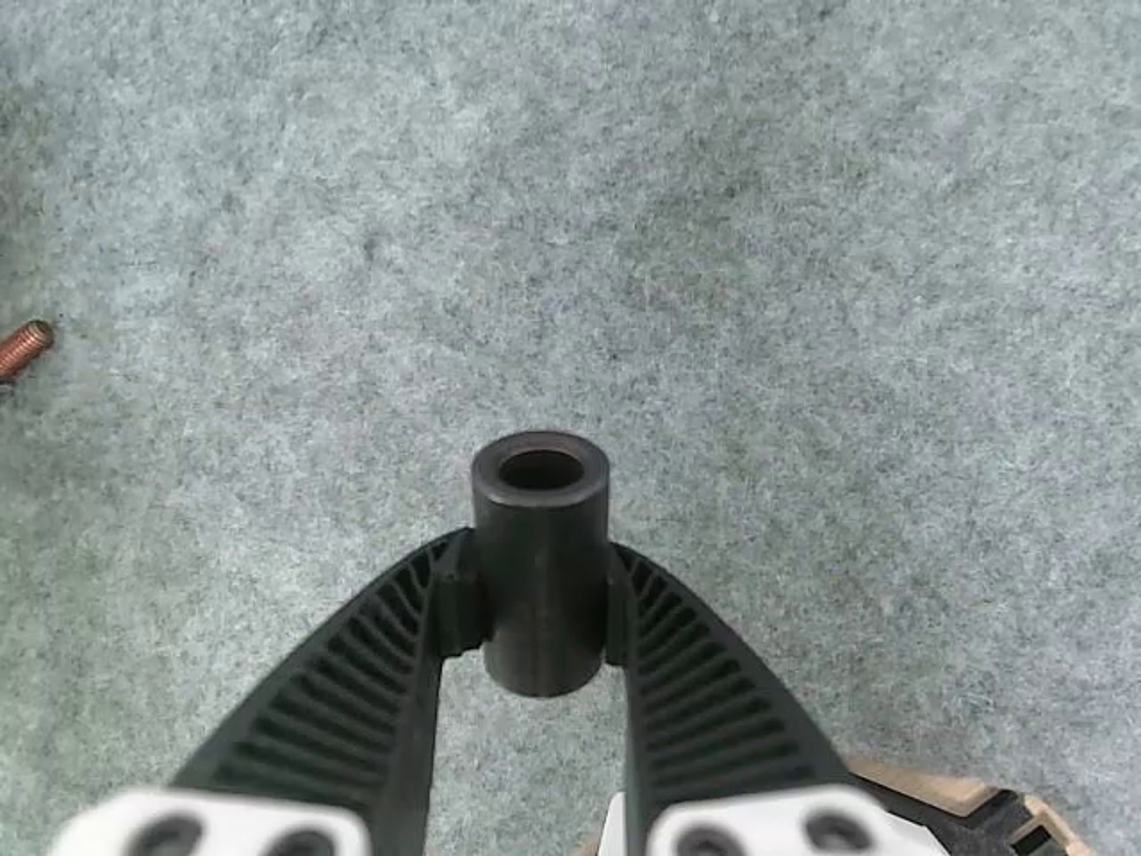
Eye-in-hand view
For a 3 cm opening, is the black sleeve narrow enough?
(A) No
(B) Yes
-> (B)
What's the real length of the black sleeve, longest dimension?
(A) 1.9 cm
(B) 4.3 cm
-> (B)
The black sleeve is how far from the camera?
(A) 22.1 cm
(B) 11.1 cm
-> (B)
